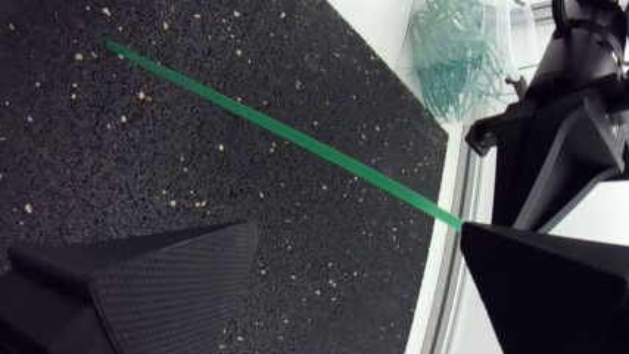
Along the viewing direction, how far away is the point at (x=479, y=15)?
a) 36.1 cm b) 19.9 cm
a
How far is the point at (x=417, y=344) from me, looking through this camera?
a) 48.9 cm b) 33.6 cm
a
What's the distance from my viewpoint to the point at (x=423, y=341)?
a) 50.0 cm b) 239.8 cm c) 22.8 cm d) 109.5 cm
a
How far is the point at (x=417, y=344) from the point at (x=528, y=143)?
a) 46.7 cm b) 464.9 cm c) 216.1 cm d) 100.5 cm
a
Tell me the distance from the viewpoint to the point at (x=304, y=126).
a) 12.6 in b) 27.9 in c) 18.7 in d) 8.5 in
a
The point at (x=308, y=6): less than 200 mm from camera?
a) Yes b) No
b
